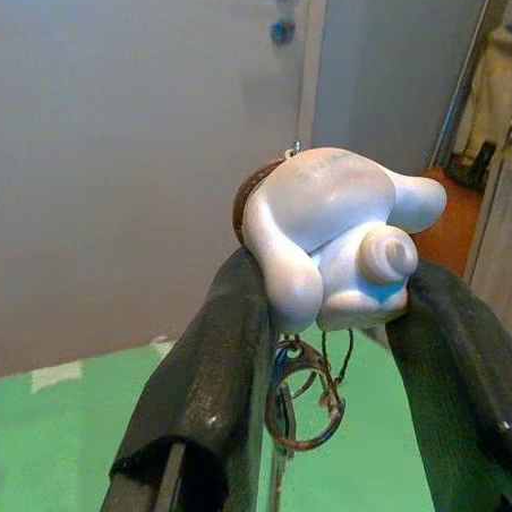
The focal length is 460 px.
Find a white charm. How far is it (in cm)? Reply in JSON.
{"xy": [329, 222], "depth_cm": 8.8}
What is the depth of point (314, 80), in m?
0.939
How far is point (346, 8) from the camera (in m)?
0.917
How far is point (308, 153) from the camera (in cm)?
9.7
